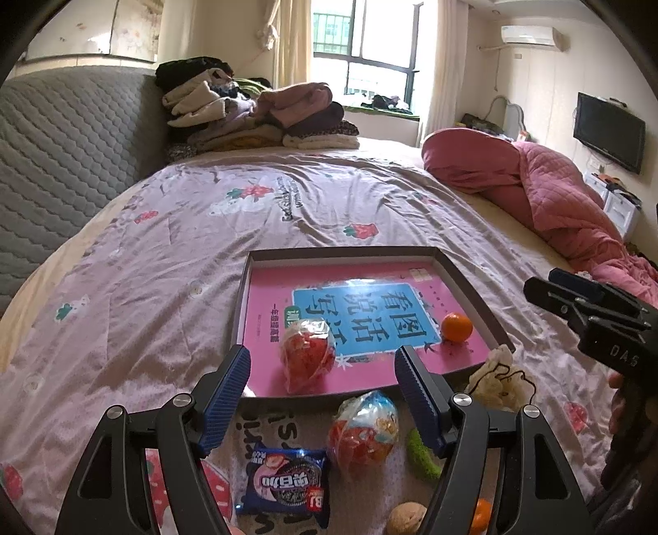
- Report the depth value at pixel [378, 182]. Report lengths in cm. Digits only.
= 66.7
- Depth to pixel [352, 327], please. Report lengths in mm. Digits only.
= 286
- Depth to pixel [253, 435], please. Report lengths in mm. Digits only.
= 186
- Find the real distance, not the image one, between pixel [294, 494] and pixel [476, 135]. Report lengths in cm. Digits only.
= 105.0
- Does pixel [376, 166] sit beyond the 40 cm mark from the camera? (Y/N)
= Y.
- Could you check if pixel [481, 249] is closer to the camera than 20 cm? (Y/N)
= N.
